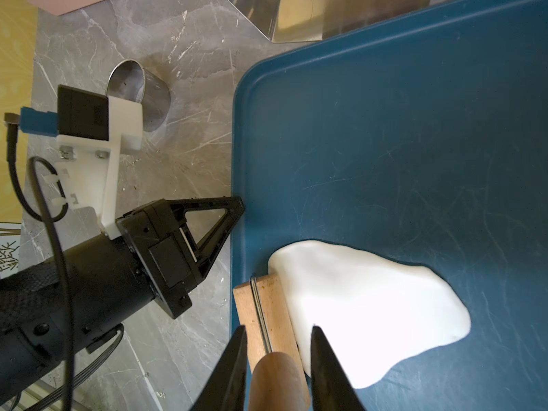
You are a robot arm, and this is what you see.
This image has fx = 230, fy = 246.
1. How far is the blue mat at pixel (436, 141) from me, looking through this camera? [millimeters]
169 millimeters
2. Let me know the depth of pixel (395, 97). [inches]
7.2 inches
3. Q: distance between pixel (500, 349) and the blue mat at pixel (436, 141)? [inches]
5.3 inches
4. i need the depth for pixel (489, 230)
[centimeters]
15.3 centimeters
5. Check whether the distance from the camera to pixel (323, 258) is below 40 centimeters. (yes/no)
Yes
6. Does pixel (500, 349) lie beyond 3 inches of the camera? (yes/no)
Yes
